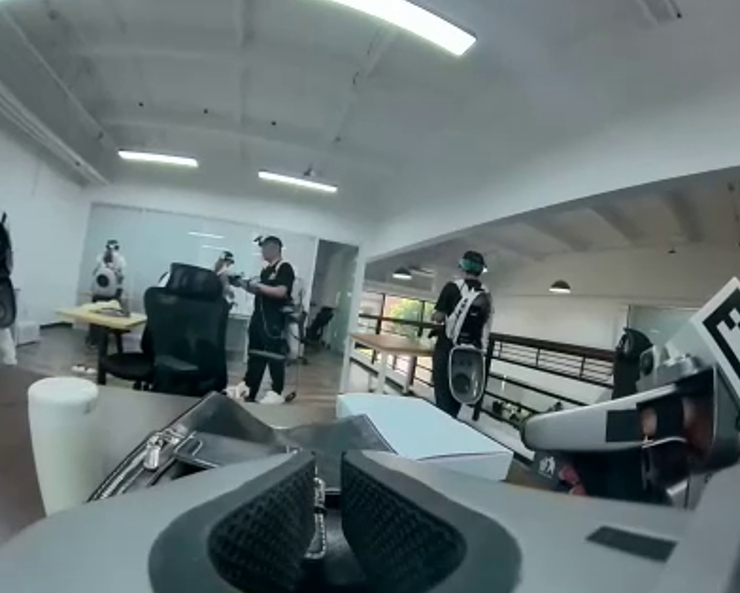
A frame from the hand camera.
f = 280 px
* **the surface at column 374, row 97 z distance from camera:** 3.3 metres
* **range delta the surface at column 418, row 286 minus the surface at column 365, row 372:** 2.0 metres
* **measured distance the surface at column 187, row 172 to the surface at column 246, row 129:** 1.5 metres
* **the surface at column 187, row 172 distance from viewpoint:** 4.4 metres
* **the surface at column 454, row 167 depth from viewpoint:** 3.7 metres
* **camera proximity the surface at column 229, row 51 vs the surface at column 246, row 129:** the surface at column 229, row 51
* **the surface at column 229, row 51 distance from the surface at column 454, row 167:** 3.2 metres
